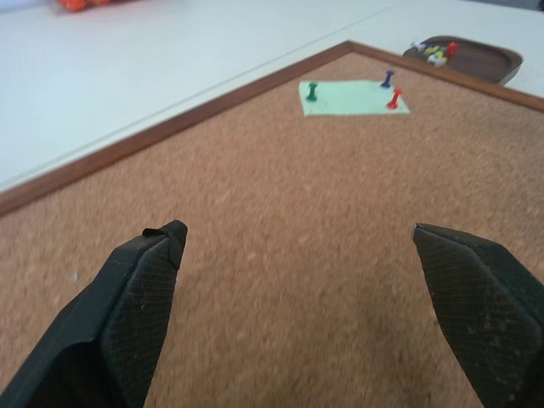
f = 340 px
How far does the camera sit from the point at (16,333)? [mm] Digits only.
126
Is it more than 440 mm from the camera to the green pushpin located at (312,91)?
Nope.
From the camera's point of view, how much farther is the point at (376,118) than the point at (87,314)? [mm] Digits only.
170
